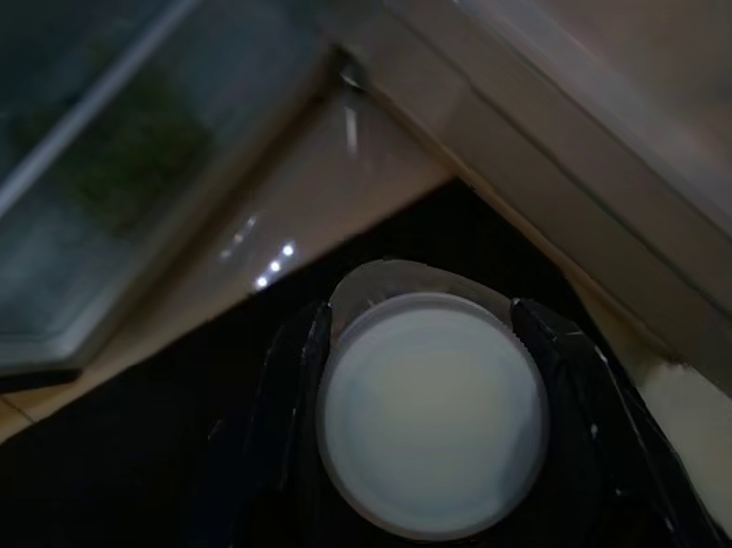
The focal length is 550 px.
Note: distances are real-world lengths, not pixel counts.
> How long would a straight line from the spot at (630, 454) to the spot at (539, 485) be?
Approximately 17 mm.
> Which is closer: the spot at (589, 447), the spot at (315, 334)?
The spot at (589, 447).
> I need to know: is the round white-lidded container at (430, 414) over 50 mm from the camera?
Yep.
